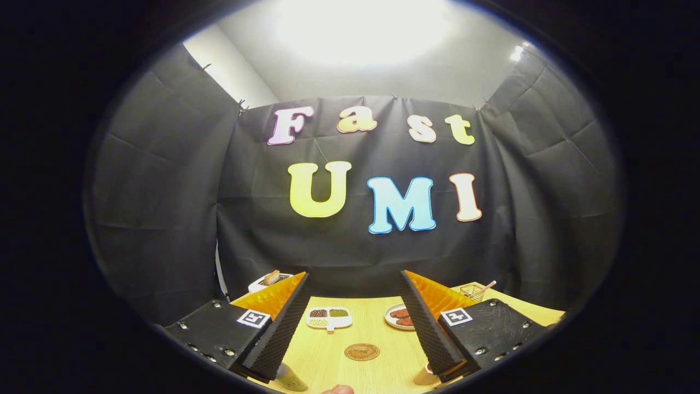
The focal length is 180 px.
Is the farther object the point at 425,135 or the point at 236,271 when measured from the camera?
the point at 425,135

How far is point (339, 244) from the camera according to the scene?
0.770 m

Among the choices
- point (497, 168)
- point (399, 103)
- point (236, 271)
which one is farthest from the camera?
point (399, 103)

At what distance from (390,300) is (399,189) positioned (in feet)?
1.904

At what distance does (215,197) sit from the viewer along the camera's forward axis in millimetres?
761

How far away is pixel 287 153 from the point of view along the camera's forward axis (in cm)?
85.4

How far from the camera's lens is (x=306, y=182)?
81.5 centimetres

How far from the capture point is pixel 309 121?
0.911 metres

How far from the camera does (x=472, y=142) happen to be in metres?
0.929

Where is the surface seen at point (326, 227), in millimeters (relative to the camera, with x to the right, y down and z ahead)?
(-129, 118, 784)

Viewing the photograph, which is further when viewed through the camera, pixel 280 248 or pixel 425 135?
pixel 425 135

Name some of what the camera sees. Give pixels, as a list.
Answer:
- pale wooden desk (328, 350)
- wire basket (474, 290)
- coaster (362, 351)
- cup (426, 376)
- bottle (291, 378)

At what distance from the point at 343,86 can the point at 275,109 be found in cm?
143.7

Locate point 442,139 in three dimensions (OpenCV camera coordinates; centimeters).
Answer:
(51.5, -44.4, 91.6)

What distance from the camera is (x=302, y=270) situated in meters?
0.736

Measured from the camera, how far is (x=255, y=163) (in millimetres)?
832

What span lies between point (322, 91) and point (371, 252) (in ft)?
7.799

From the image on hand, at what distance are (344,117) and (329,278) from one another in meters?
0.980
